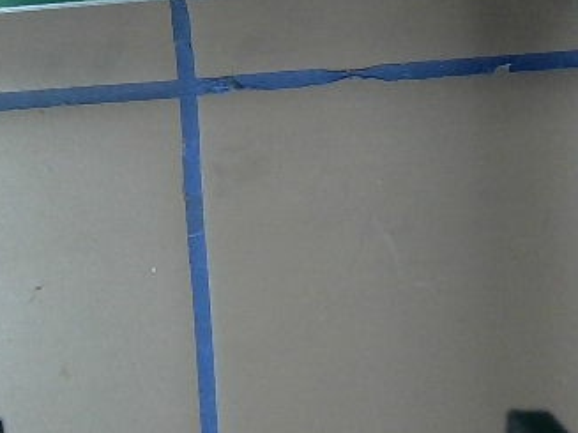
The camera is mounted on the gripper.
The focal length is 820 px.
What's the distance from my viewpoint to the surface at x=75, y=354?
A: 12.0 centimeters B: 47.8 centimeters C: 6.0 centimeters D: 23.9 centimeters
=> B: 47.8 centimeters
Give me the range from the camera to the surface at x=559, y=45.
A: 146.3 centimeters B: 83.1 centimeters C: 47.2 centimeters
=> C: 47.2 centimeters
Quick one: depth of the surface at x=50, y=182?
A: 45.5 centimeters B: 87.5 centimeters C: 168.3 centimeters
=> A: 45.5 centimeters
Guess how far the surface at x=188, y=354 is from the lens.
A: 48.6 centimeters B: 102.8 centimeters
=> A: 48.6 centimeters
For the log: distance between the surface at x=188, y=354 and the surface at x=273, y=101?
A: 4.8 centimeters B: 15.6 centimeters C: 8.7 centimeters D: 2.7 centimeters
=> B: 15.6 centimeters
How far does the camera sit from the surface at x=273, y=101?
A: 46.0 centimeters B: 27.9 centimeters
=> A: 46.0 centimeters
Calculate the distance from the surface at x=289, y=133 to the surface at x=75, y=354.
A: 10.2 centimeters B: 17.9 centimeters
=> B: 17.9 centimeters
